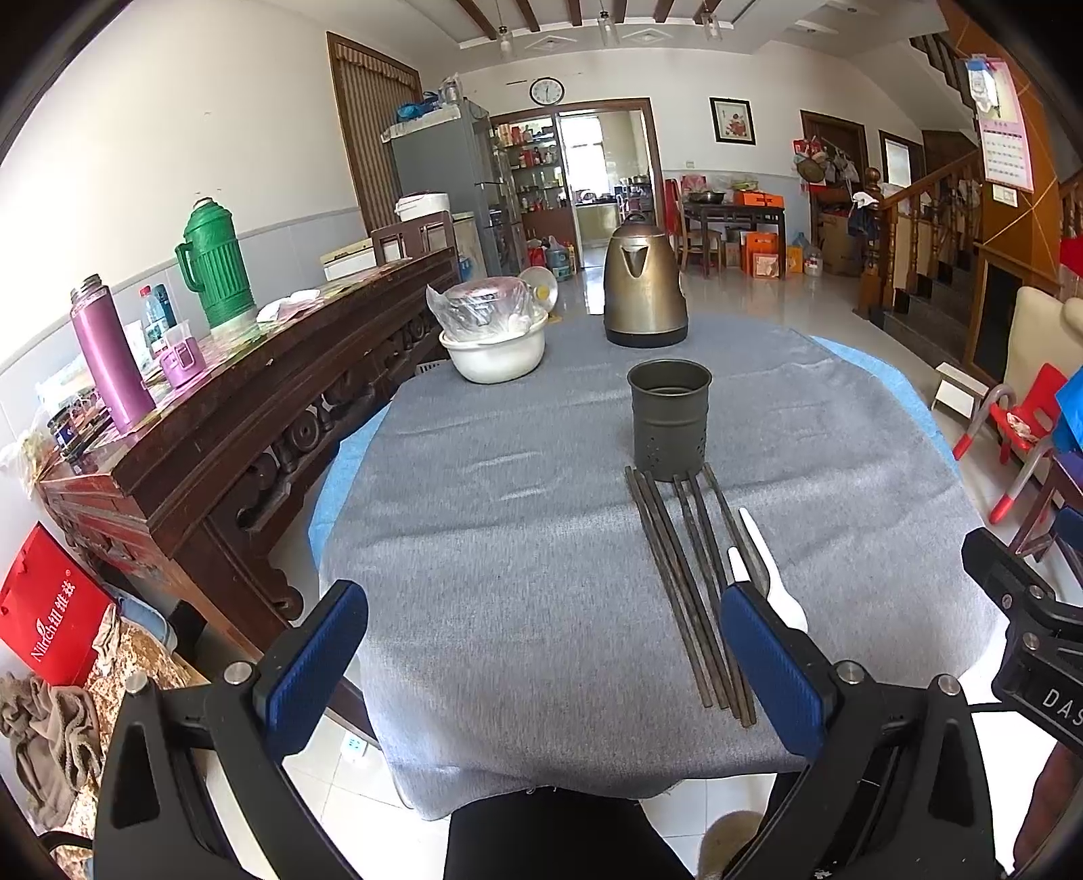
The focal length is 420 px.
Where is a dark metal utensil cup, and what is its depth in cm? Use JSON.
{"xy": [669, 417], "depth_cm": 34.2}
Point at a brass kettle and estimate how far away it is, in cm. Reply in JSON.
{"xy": [644, 288], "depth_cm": 59.7}
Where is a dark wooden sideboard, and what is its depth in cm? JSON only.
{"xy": [224, 407], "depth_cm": 34.3}
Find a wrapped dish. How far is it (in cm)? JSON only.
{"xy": [493, 336], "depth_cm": 57.5}
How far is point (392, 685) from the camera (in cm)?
25.9
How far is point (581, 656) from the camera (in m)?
0.259
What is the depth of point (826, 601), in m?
0.242
